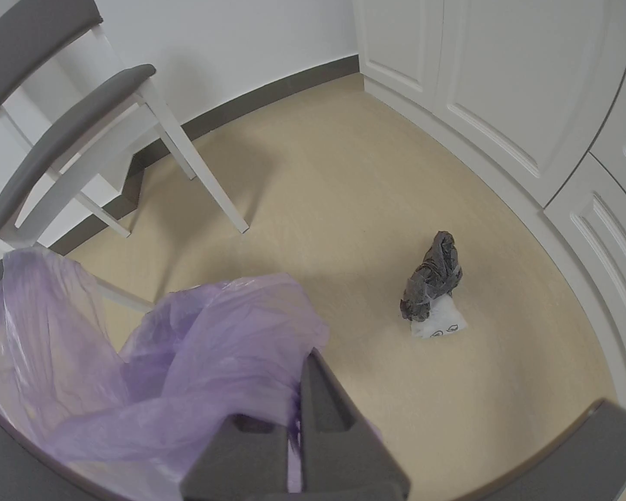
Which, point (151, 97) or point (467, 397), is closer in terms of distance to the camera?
point (151, 97)

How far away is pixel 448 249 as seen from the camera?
0.320 metres

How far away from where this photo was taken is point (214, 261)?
1.809 ft

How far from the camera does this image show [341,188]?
591 mm

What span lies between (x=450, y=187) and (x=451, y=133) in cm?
16.9

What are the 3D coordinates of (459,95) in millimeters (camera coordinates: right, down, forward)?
(377, -374, 432)

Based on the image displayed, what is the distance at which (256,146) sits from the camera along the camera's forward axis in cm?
75.2

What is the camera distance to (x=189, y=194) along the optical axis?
2.280ft

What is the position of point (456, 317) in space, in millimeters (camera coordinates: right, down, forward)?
(251, 119, 354)

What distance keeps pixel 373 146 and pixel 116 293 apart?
0.800 metres

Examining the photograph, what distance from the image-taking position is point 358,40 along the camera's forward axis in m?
0.620

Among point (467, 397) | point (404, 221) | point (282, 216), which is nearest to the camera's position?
point (467, 397)

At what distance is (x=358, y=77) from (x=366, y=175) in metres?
0.695

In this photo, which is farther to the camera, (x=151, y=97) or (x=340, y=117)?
(x=340, y=117)

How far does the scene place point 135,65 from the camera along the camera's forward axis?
0.509 meters

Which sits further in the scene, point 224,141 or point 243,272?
point 224,141

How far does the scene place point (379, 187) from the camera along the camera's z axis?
1.885 ft

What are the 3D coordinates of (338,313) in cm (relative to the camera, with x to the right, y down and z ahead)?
(5.3, 12.6, 44.8)

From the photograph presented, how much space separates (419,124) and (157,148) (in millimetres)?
1085

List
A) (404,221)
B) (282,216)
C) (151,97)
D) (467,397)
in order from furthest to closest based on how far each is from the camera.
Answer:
(282,216) > (404,221) > (467,397) > (151,97)

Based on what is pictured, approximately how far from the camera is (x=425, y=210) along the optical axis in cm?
51.9

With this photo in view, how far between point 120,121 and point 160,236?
0.477m

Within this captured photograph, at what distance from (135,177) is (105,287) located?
2.118 feet
